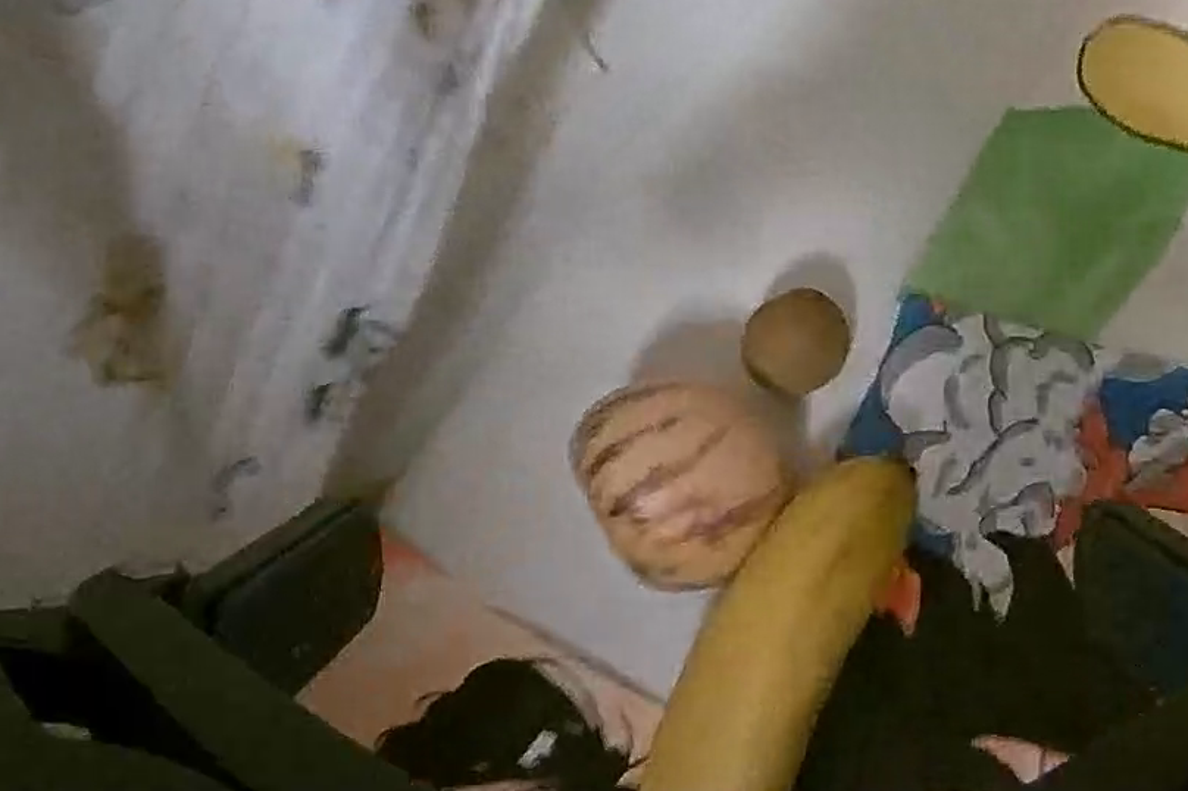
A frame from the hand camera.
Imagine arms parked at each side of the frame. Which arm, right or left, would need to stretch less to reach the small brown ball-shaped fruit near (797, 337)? Right.
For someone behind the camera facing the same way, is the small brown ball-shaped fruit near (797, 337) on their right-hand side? Yes.
